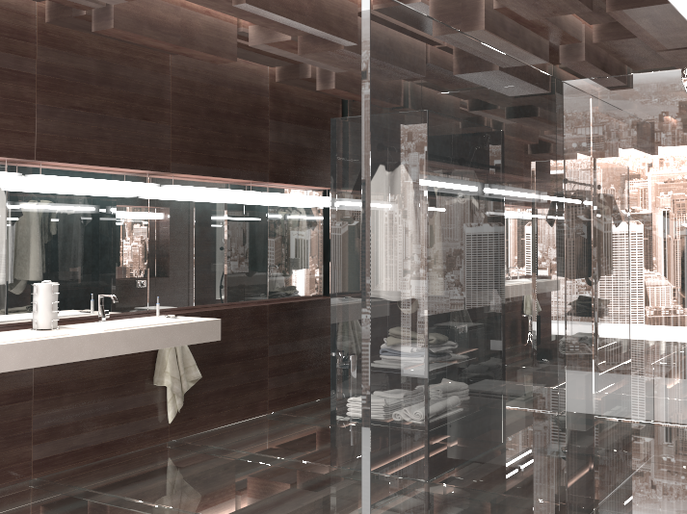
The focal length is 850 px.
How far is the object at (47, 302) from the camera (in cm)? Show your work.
Opposite edges: (45, 280), (45, 330)
Real span ≈ 26.9 cm
Apparent span = 330 − 280 = 50 px
Distance from the camera = focal length × real span / apparent span = 850 × 26.9 / 50 = 457.3 cm
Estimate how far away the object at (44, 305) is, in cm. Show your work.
Opposite edges: (45, 280), (44, 330)
Real span ≈ 27.1 cm
Apparent span = √((45 − 44)² + (330 − 280)²) = 50 px
Distance from the camera = focal length × real span / apparent span = 850 × 27.1 / 50 = 460.7 cm
